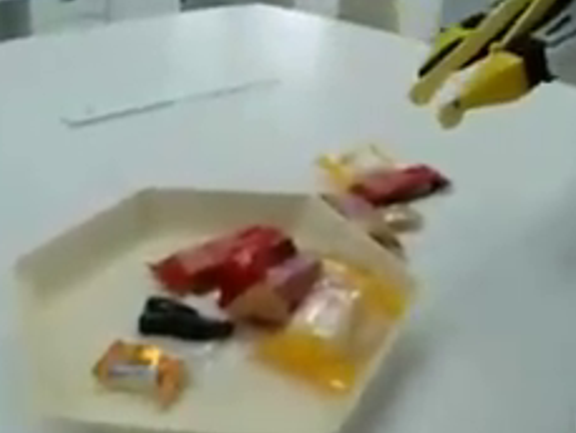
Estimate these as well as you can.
lens-to-cream hexagonal tray near <84, 283> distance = 30.4 cm
the yellow packet near <335, 333> width (real) = 4.4 cm
